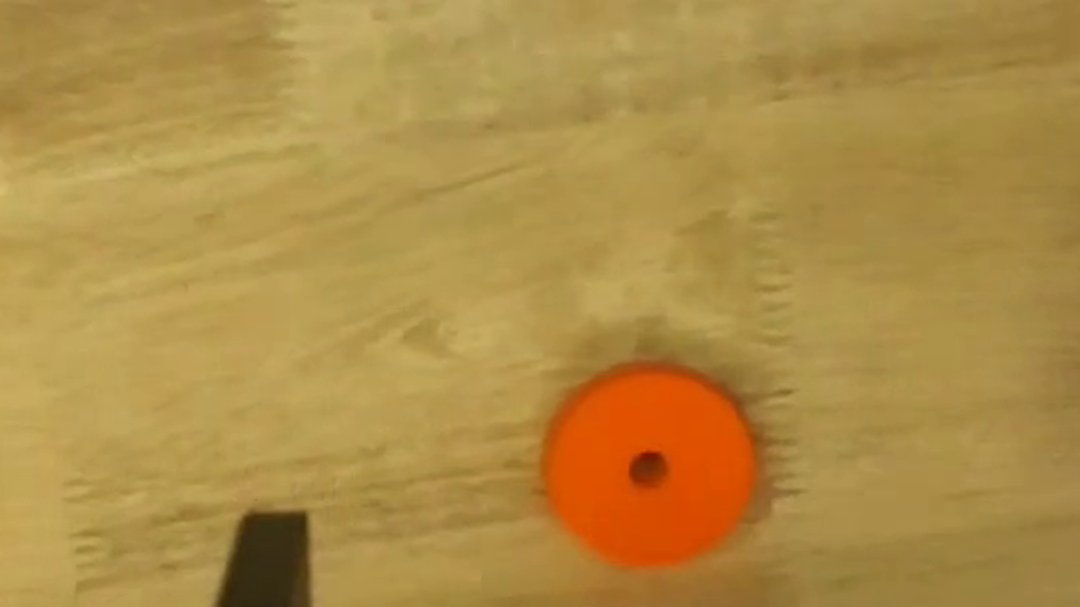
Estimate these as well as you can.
1. Grasp planning: width of the orange disc at pixel (x=651, y=442) (centimeters)?
3.8
2. The wooden board at pixel (x=30, y=96) from the orange disc at pixel (x=651, y=442), distance (centimeters)?
12.6
3. How far off is the wooden board at pixel (x=30, y=96) from whoever took this picture (centimeters)?
26.0
